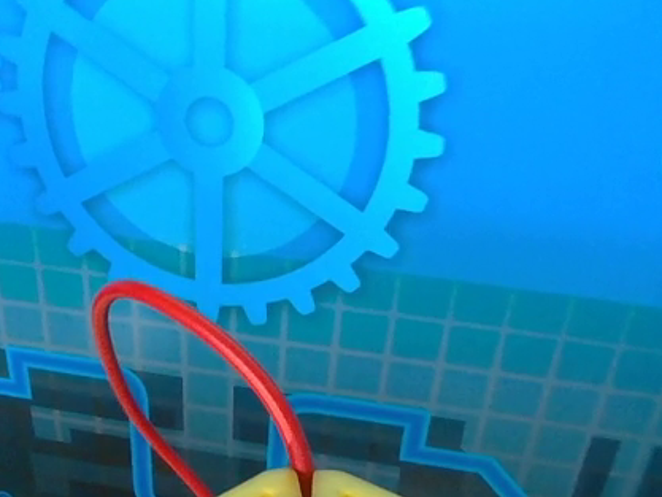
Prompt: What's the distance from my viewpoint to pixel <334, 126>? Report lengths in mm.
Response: 386 millimeters.

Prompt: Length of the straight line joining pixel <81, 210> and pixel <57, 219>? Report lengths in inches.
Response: 0.9 inches.

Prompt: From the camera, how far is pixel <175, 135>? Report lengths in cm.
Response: 40.0 centimeters.

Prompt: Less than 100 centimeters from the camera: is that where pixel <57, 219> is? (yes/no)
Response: Yes.

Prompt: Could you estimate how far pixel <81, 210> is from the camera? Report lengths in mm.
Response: 429 millimeters.

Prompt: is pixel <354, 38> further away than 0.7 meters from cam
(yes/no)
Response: No.

